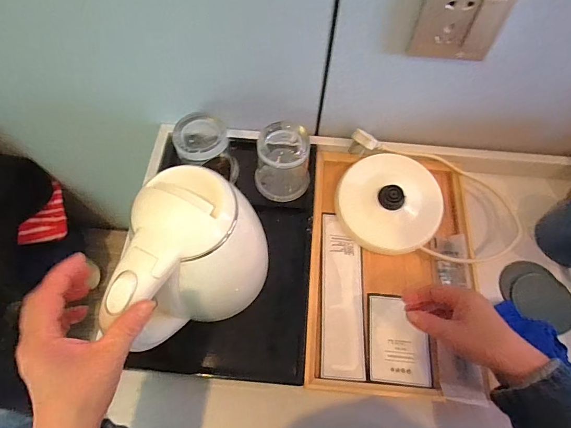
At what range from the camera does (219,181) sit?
0.34m

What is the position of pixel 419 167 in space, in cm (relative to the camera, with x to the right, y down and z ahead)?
(19.5, -6.7, 52.6)

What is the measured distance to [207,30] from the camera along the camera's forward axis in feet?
2.76

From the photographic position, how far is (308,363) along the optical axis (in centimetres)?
42.7

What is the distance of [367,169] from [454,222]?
14.7 cm

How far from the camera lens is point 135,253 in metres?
0.30

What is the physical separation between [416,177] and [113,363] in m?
0.44

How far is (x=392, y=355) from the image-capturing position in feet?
1.46

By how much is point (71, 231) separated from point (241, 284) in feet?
1.73

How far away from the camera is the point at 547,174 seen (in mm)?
538

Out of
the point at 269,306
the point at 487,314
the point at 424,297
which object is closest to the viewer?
the point at 487,314

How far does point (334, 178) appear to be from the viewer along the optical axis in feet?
1.83

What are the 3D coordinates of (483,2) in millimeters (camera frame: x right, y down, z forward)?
(190, -203, 348)

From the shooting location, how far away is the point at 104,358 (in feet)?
0.85

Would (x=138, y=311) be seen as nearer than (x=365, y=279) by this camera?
Yes

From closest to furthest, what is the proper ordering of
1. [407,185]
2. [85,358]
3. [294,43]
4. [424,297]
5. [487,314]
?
[85,358]
[487,314]
[424,297]
[407,185]
[294,43]

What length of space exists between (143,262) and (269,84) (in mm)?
679

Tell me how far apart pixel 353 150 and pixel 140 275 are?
0.36m

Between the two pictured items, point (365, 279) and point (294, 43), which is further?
point (294, 43)

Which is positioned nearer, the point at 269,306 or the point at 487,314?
the point at 487,314

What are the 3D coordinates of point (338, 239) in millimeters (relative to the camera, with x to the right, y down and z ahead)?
(76, 36, 511)

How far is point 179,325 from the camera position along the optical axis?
412mm

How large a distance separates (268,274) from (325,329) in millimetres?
101
